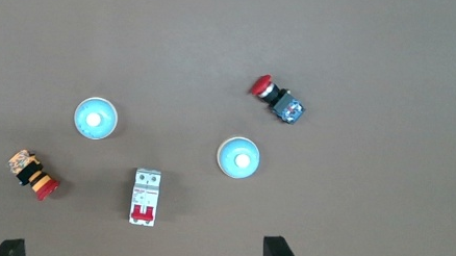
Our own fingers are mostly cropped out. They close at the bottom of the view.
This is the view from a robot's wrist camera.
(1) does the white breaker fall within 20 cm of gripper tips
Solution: no
